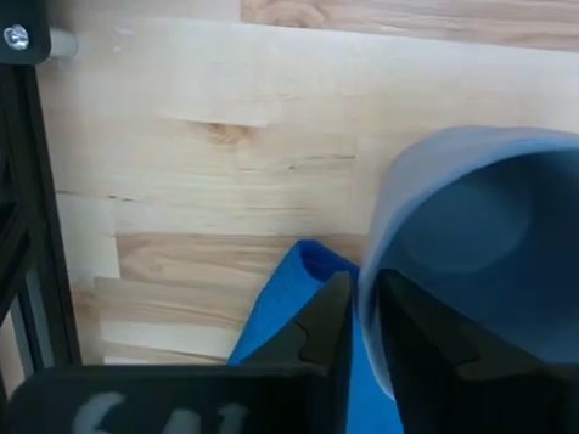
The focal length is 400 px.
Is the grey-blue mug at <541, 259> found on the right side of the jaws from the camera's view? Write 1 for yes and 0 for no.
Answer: 1
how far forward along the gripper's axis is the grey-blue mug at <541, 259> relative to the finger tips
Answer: 4.1 centimetres
